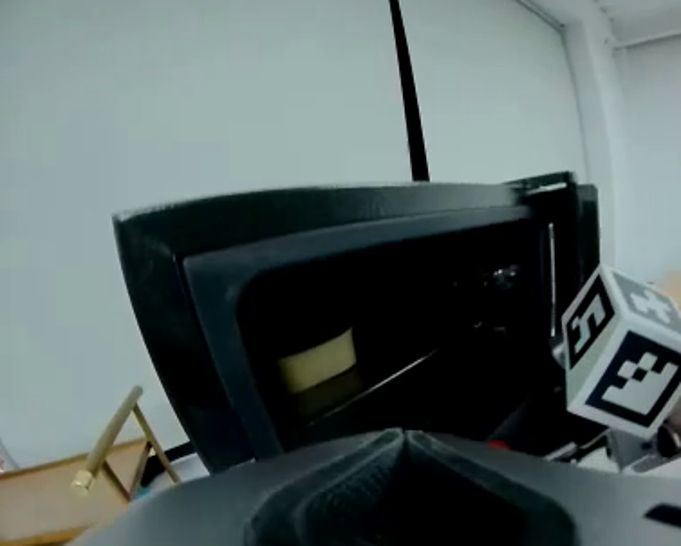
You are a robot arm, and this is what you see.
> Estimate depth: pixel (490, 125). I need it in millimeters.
That's 1171 millimeters.
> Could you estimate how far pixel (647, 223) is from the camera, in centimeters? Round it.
Somewhere near 174 centimeters.
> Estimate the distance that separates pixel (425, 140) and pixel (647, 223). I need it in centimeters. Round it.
Estimated: 289 centimeters.
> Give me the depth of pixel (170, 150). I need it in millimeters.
767 millimeters or so.
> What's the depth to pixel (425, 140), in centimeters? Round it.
Maybe 105 centimeters.
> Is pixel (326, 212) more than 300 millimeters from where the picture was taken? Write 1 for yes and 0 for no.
0
